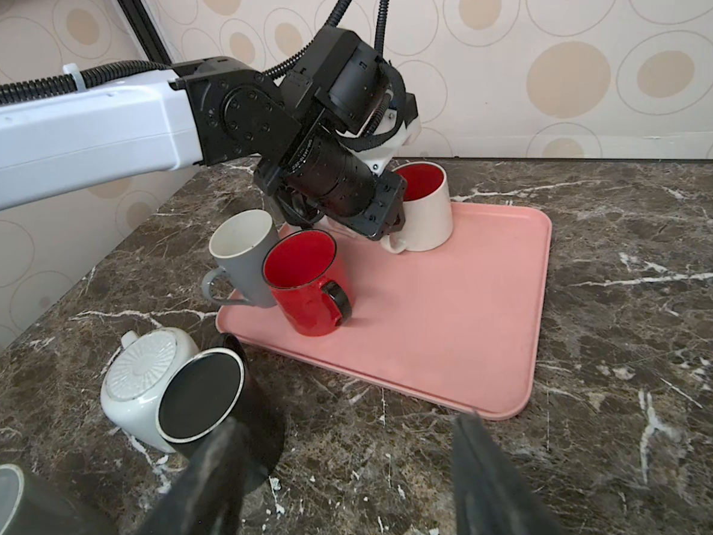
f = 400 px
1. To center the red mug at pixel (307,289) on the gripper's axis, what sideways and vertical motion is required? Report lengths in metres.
left by 0.043, down by 0.167
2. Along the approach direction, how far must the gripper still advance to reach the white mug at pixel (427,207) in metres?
0.373
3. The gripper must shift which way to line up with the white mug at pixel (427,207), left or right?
right
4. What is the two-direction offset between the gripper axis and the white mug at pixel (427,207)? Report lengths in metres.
right by 0.094, down by 0.127
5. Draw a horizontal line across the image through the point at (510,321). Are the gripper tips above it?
no
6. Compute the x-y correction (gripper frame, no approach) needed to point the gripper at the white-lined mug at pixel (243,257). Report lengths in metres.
left by 0.120, down by 0.164
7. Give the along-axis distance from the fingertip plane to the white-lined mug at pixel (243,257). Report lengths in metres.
0.326
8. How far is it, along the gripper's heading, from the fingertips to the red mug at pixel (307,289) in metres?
0.276
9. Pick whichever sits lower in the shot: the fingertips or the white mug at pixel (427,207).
the fingertips
